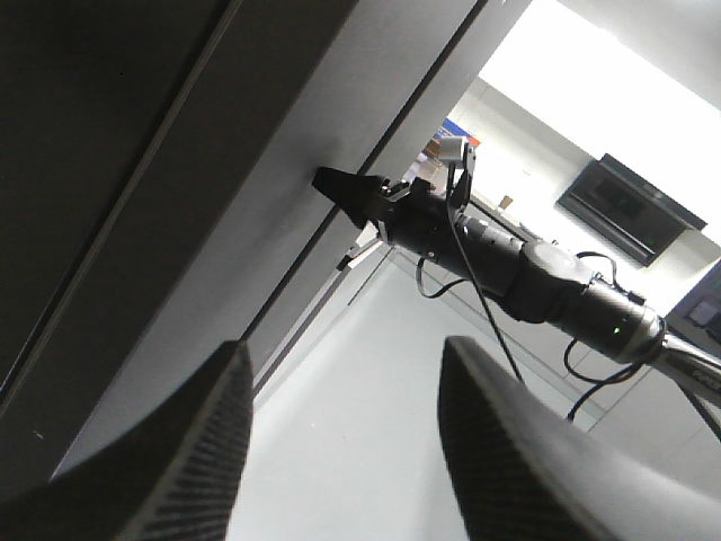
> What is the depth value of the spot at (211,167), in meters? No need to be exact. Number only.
0.40
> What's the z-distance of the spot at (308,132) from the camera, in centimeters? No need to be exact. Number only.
45
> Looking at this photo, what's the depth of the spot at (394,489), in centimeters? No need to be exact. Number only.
203
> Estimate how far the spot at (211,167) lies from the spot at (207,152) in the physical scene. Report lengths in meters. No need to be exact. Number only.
0.01
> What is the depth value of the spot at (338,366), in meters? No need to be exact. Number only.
2.51
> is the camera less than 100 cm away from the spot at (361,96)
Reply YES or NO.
YES.
